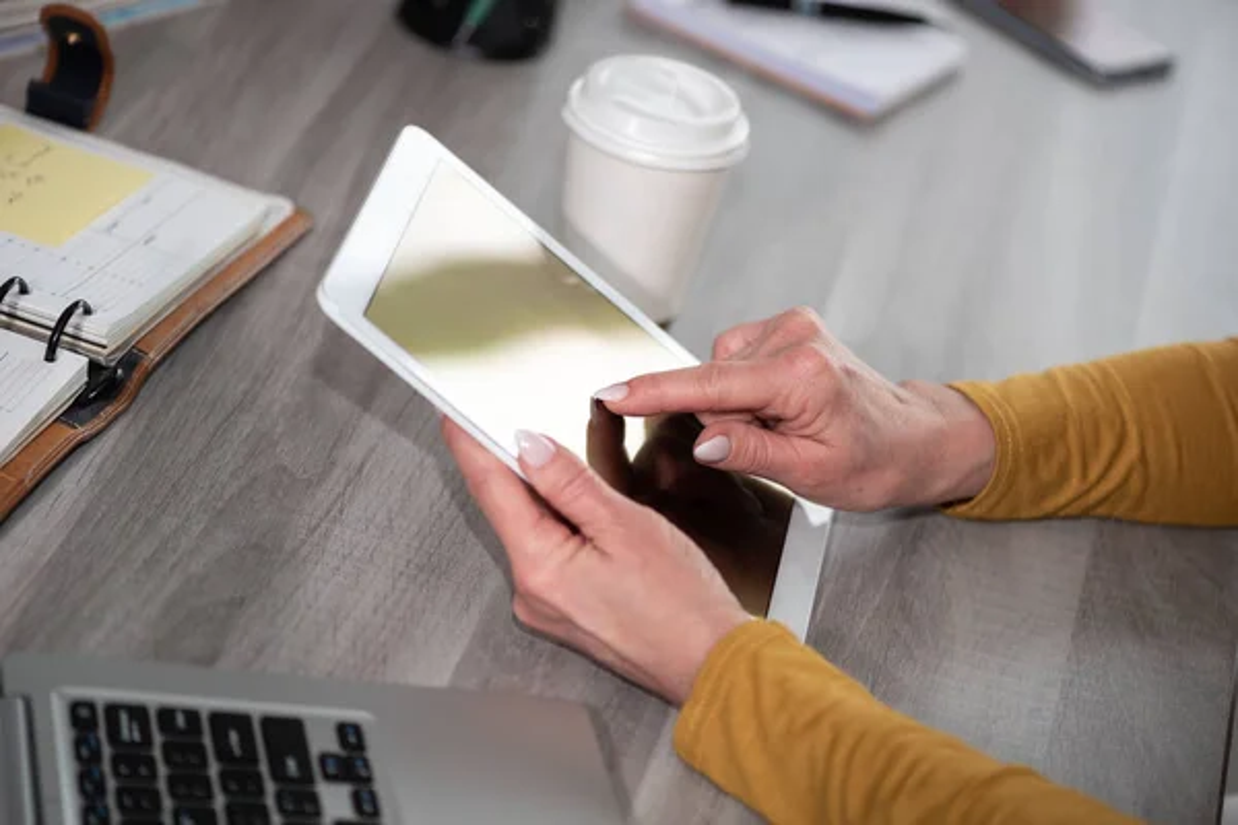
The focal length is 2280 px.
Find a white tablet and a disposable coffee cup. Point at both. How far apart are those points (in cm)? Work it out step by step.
White tablet: pixel (549, 364), depth ≈ 92.1 cm
Disposable coffee cup: pixel (648, 172), depth ≈ 98.1 cm
Difference in the image plane ≈ 9.3 cm
Depth difference = 98.1 − 92.1 = 6.0 cm
Total distance = √(difference in the image plane² + depth difference²) = √(9.3² + 6.0²) = 11.1 cm
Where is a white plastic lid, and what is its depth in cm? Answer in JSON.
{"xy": [659, 114], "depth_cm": 97.8}
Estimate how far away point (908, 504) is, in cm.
98.3
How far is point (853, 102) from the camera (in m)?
1.278
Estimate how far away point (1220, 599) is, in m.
0.995
